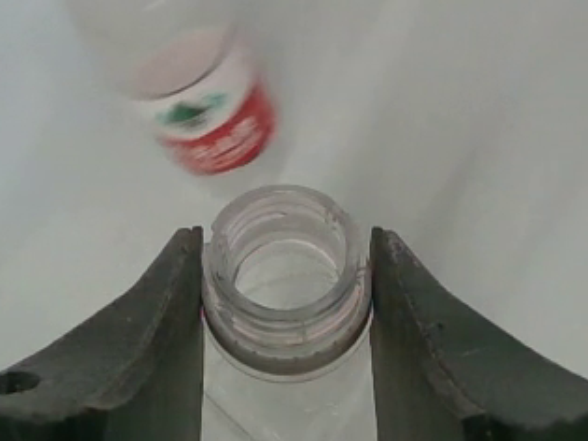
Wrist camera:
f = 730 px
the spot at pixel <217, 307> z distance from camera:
13.5 cm
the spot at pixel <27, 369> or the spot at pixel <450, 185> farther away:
the spot at pixel <450, 185>
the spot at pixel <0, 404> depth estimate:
6.6 cm
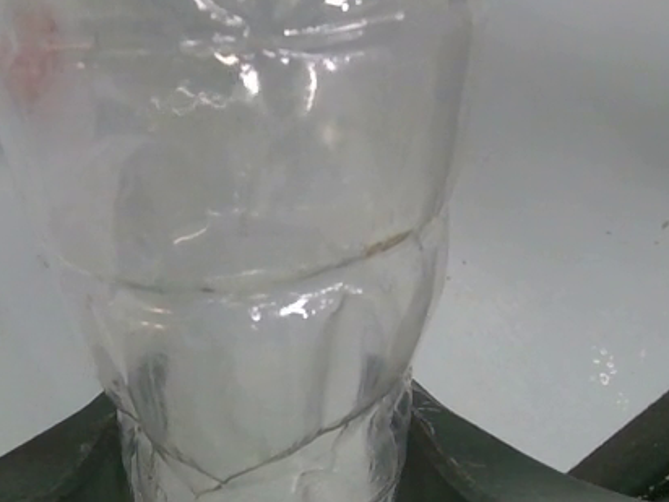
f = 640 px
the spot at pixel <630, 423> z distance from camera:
28.6 cm
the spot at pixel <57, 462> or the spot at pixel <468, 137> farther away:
the spot at pixel <468, 137>
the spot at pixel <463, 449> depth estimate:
9.2 cm
